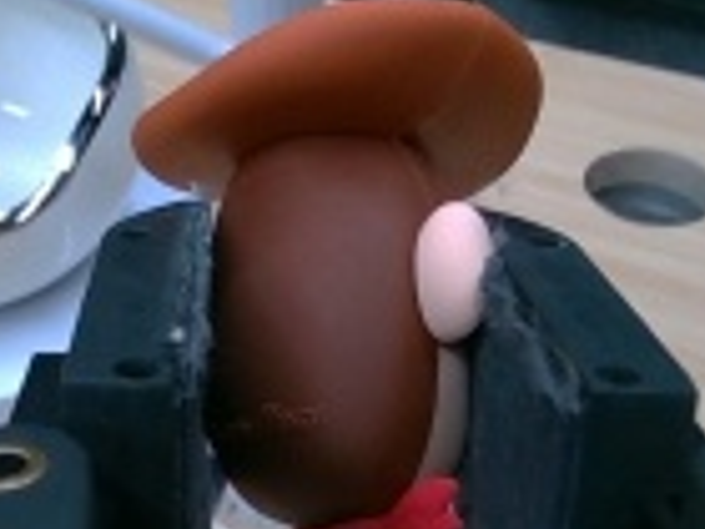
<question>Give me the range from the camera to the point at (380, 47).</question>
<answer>~9.8 centimetres</answer>
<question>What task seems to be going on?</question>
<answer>The gripper seems to be grasping a small toy figure.</answer>
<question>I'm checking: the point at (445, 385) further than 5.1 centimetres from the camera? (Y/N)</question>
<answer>Y</answer>
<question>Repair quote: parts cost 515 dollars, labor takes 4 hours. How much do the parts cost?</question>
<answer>The parts cost 515 dollars.</answer>
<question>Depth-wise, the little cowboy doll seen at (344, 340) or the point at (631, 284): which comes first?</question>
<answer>the little cowboy doll seen at (344, 340)</answer>
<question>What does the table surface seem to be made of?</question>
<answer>Light wood</answer>
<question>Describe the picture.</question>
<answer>A smooth brown figure with an orange-brown hat and a pale pink oval part sits between two dark gripper jaws, with a shiny white object and a light wooden surface behind it.</answer>
